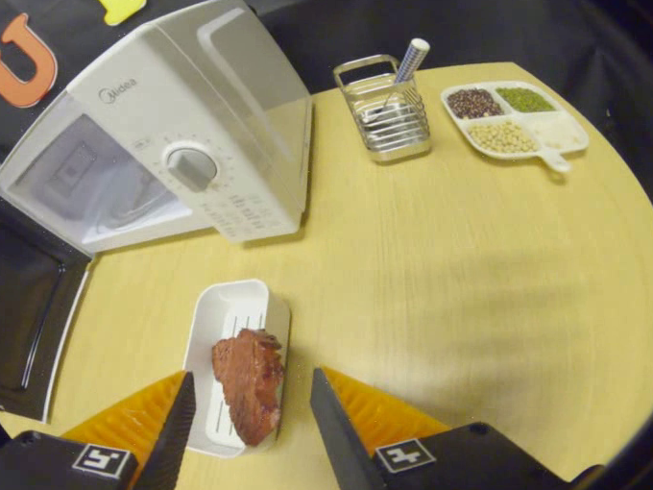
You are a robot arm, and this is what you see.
Camera distance of the white tray at (231, 313) in cm? Digits only.
=> 26.4
How distant is the desk at (465, 285) from the microwave oven at (187, 131) in cm? Digits only.
=> 24.4
The desk at (465, 285) or the microwave oven at (187, 131): which one is nearer the camera?
=> microwave oven
